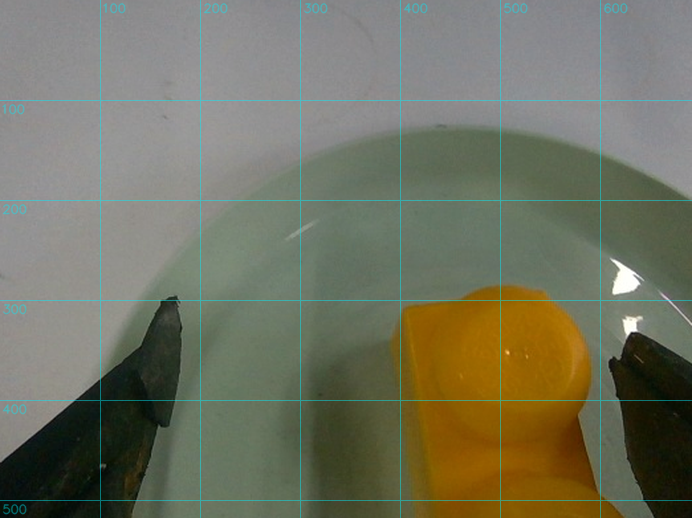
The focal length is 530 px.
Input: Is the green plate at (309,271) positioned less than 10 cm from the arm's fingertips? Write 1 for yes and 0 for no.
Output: 1
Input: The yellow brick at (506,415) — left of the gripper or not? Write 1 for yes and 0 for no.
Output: 0
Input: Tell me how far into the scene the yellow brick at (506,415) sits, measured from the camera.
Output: 8.5 cm.
